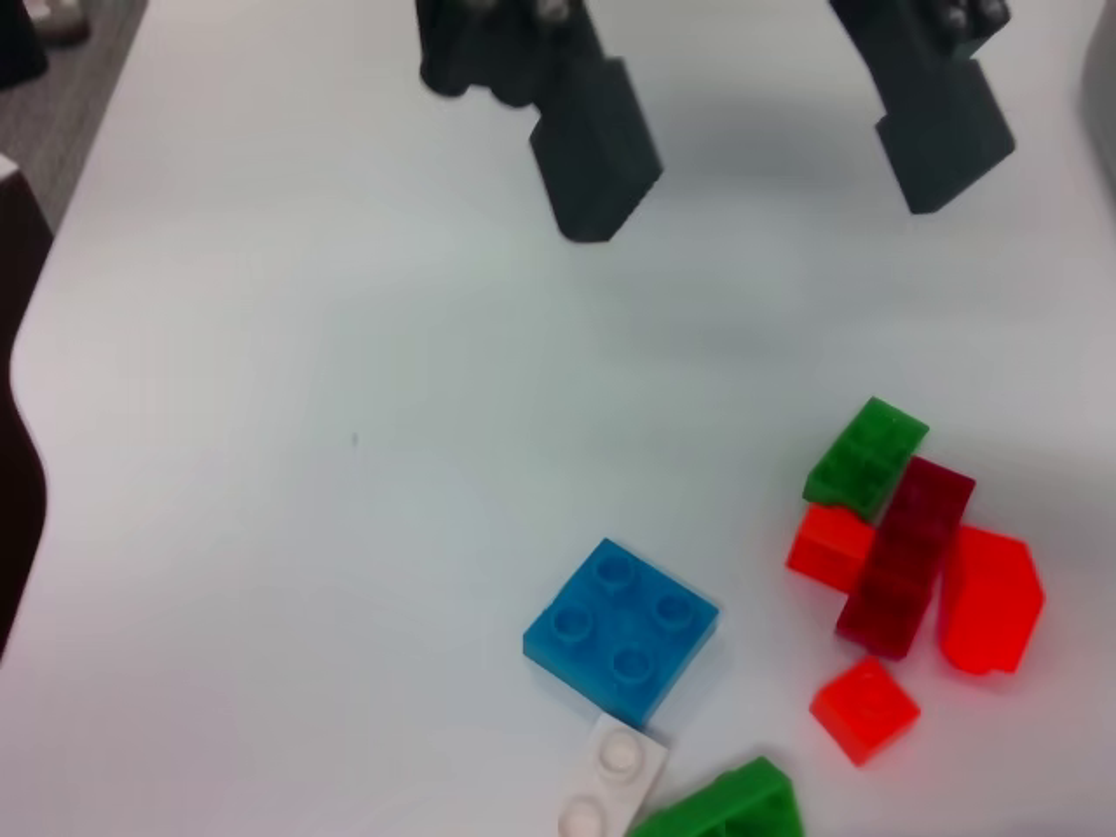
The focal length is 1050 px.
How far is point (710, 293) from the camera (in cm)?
30.3
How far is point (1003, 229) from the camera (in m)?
0.32
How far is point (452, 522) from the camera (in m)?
0.26
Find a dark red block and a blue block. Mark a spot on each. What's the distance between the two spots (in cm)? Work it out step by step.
Dark red block: at (904, 555), depth ≈ 23.9 cm
Blue block: at (619, 628), depth ≈ 23.0 cm
Offset in the image plane ≈ 6.6 cm
Depth offset = 23.9 − 23.0 = 0.9 cm
Straight-line distance = √(offset in the image plane² + depth offset²) = √(6.6² + 0.9²) = 6.7 cm
